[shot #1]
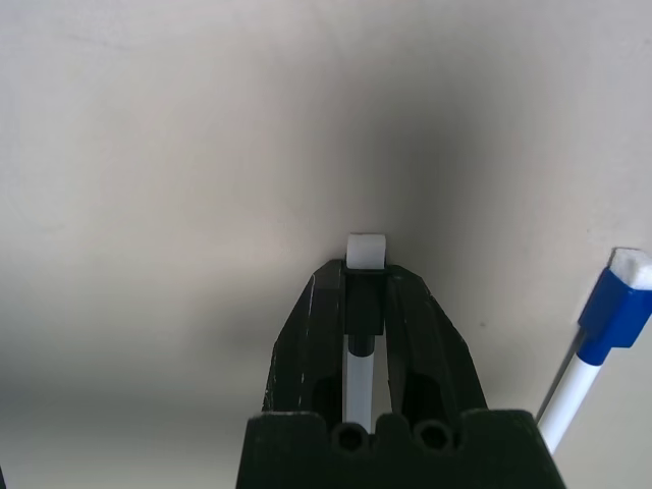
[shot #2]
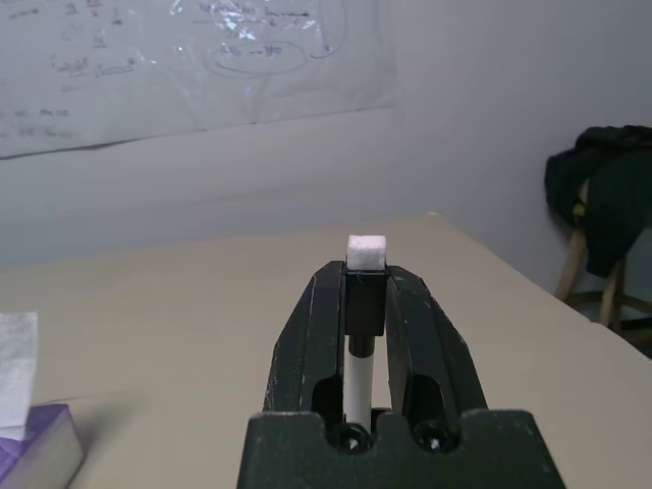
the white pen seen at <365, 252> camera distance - 13.0 cm
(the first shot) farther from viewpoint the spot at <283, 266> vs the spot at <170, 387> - the spot at <170, 387>
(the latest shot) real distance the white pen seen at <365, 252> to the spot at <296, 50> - 140.6 cm
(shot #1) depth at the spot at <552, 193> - 11.5 cm
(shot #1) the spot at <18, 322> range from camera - 13.2 cm
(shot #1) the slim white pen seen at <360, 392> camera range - 14.0 cm
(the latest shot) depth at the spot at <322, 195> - 152.8 cm
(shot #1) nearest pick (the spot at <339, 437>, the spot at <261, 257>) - the spot at <339, 437>
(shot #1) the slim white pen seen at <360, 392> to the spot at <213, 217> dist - 7.8 cm
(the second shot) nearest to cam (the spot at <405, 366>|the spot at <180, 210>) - the spot at <405, 366>
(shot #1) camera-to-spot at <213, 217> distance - 11.6 cm
